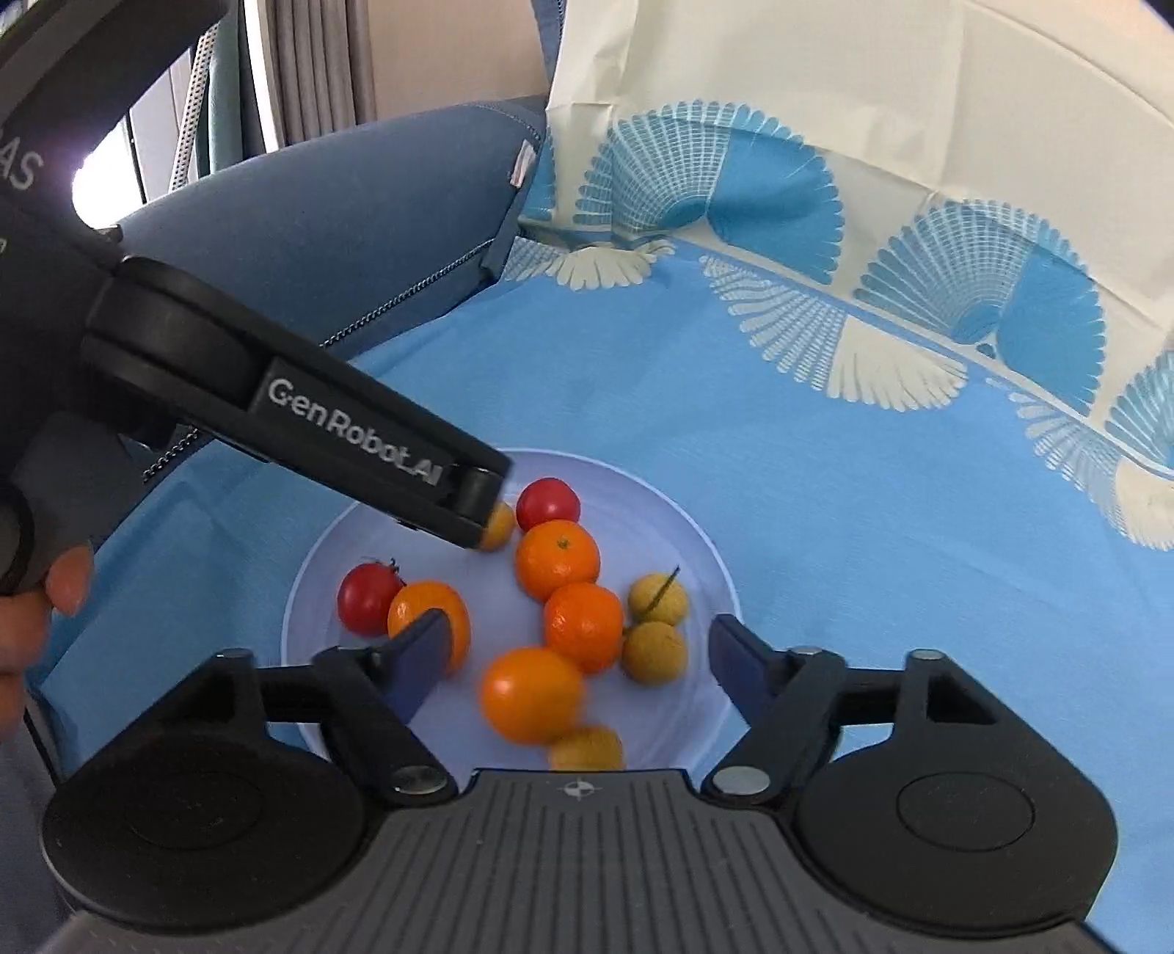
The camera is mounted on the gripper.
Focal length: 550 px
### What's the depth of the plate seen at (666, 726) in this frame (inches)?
In camera coordinates, the plate seen at (666, 726) has a depth of 7.9in.

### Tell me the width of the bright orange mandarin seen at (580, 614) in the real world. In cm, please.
The true width of the bright orange mandarin seen at (580, 614) is 3.1cm.

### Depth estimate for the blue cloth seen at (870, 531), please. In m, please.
From the lens, the blue cloth seen at (870, 531) is about 0.282m away.

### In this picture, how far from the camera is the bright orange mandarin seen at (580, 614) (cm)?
In camera coordinates, the bright orange mandarin seen at (580, 614) has a depth of 20.9cm.

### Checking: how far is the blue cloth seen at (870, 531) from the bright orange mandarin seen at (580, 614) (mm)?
A straight line from the blue cloth seen at (870, 531) to the bright orange mandarin seen at (580, 614) would be 182mm long.

